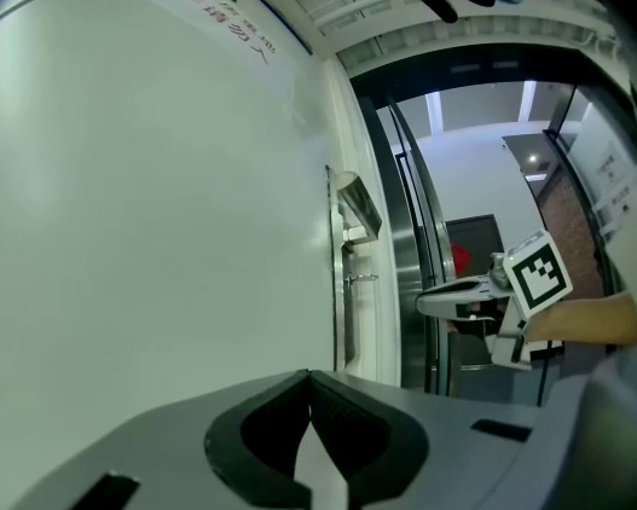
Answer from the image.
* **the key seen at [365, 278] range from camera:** 28cm.
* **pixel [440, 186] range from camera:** 299cm.
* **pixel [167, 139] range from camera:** 9cm.
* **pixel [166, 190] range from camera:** 8cm.
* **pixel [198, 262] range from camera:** 10cm.
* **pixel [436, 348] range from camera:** 47cm.
